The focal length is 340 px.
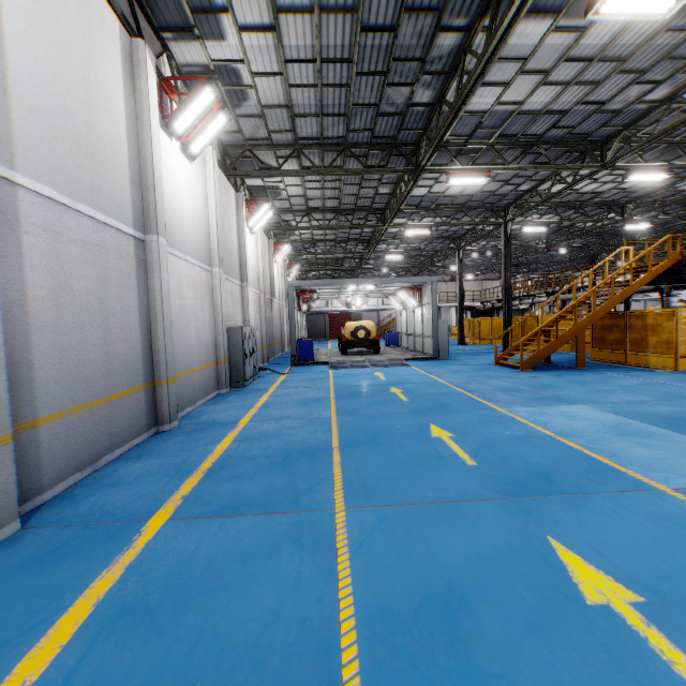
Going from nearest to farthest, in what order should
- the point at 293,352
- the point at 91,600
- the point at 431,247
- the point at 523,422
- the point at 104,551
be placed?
the point at 91,600 < the point at 104,551 < the point at 523,422 < the point at 293,352 < the point at 431,247

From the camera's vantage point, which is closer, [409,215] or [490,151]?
[490,151]

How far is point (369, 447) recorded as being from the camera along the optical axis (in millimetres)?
5891

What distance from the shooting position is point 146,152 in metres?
7.00

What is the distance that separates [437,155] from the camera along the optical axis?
14.7 m

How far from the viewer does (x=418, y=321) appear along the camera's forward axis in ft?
70.3

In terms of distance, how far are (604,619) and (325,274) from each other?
4718cm

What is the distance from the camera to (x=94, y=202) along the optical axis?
5582mm

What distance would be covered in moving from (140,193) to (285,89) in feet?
19.8

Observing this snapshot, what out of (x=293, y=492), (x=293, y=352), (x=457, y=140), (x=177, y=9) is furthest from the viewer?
(x=293, y=352)

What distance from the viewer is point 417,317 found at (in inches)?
853

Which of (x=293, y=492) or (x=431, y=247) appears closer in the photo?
(x=293, y=492)

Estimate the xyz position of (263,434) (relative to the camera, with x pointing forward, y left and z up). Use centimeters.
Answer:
(682, 159, -182)

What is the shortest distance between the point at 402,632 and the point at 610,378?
12.3m

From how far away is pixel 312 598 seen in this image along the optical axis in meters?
2.67

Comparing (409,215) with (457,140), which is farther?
(409,215)

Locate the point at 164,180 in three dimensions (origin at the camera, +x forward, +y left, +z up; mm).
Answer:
(8086, 4207, 3828)

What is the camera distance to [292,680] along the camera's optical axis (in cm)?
206

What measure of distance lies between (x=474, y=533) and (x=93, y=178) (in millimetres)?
7373

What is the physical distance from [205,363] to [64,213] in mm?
5892

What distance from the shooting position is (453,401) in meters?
9.00

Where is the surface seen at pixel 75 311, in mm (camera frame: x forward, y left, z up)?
(5055, 3941, 466)

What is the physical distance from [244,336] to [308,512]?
9447mm
